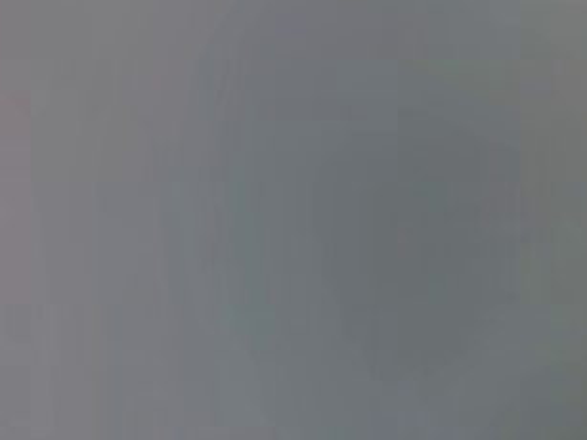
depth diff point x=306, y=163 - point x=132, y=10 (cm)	4.2
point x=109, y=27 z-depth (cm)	24.7
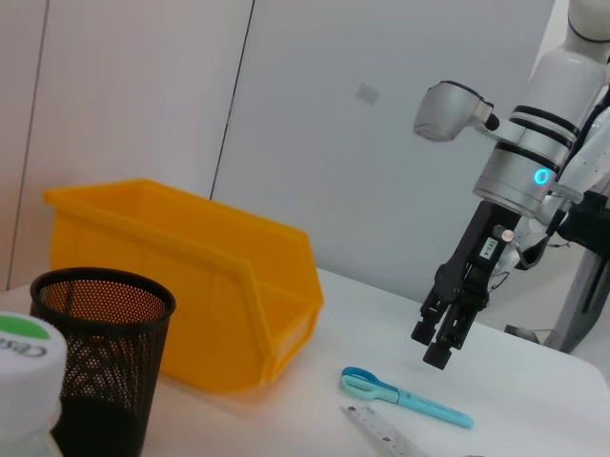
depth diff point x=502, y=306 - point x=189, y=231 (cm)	245.7
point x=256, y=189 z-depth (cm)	90.9
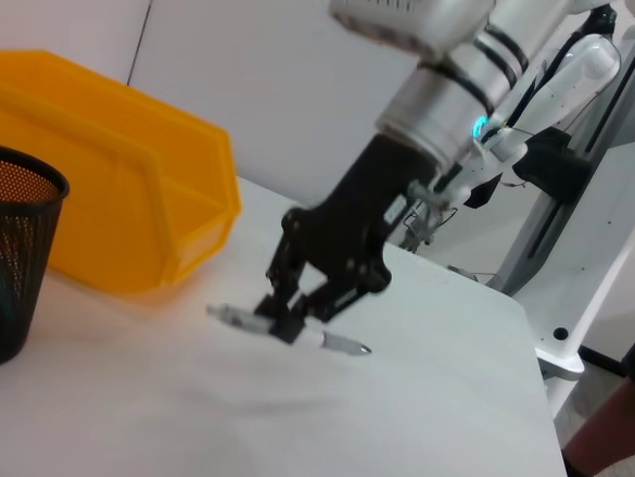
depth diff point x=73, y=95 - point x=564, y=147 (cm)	-156.7
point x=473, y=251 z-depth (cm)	318.6
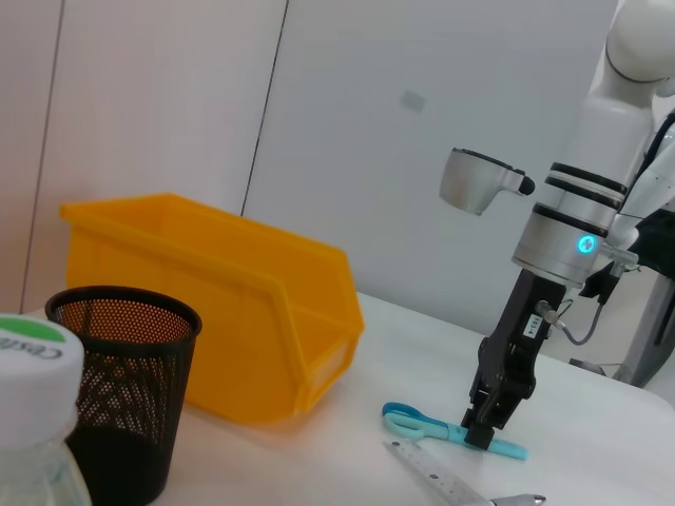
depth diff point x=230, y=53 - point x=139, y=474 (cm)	39.7
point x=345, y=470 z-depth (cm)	45.7
